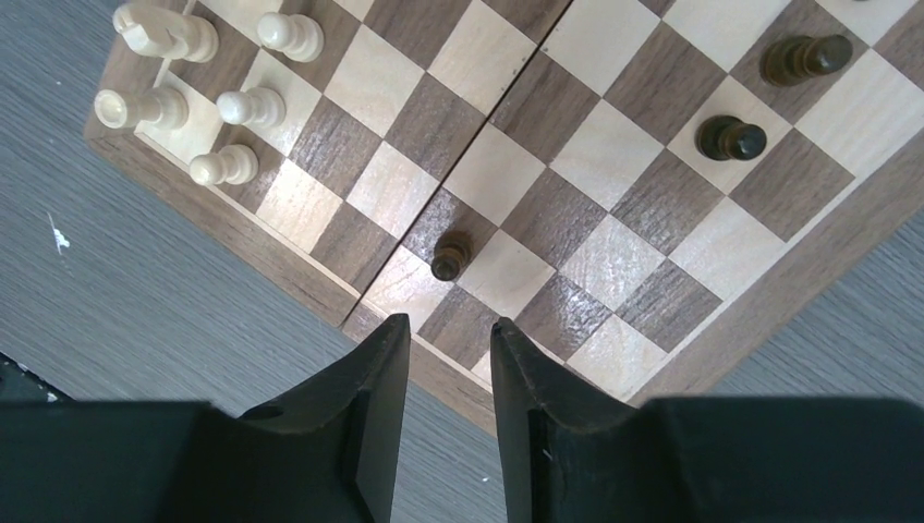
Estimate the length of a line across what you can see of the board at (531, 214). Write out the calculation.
Physical size ≈ 26.3 cm
Edges: (186, 214), (836, 214)
Size in the image = 836 − 186 = 650 px
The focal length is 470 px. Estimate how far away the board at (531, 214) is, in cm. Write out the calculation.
Depth = focal length × physical size / size in the image = 470 × 26.3 / 650 = 19.0 cm
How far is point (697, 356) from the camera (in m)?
0.196
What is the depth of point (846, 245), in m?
0.173
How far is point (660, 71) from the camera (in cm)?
16.4
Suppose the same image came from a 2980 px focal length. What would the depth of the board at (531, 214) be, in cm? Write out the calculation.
Depth = focal length × physical size / size in the image = 2980 × 26.3 / 650 = 120.6 cm
